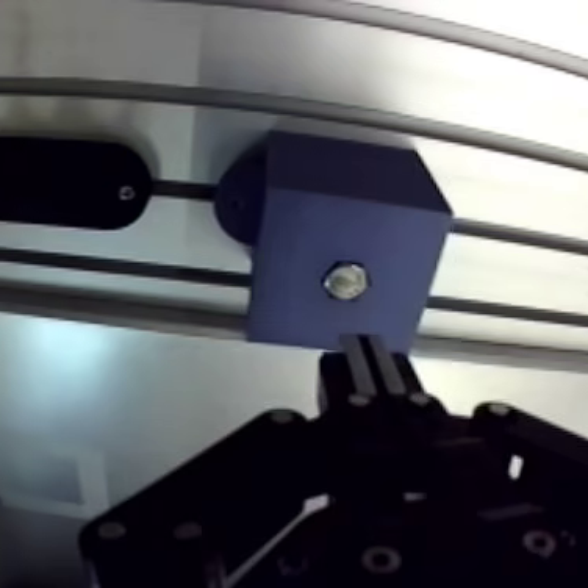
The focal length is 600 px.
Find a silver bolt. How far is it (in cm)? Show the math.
Location: (347, 276)
Edge pixels: (324, 281), (368, 281)
Span in the image = 368 − 324 = 44 px
True span ≈ 1.8 cm
Depth = focal length × true span / span in the image = 600 × 1.8 / 44 = 24.5 cm
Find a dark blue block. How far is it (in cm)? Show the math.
Location: (355, 211)
Edge pixels: (259, 235), (439, 258)
Span in the image = √((439 − 259)² + (258 − 235)²) = 181 px
True span ≈ 7.4 cm
Depth = focal length × true span / span in the image = 600 × 7.4 / 181 = 24.5 cm
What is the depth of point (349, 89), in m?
0.266
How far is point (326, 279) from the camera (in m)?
0.243
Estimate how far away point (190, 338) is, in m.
0.340
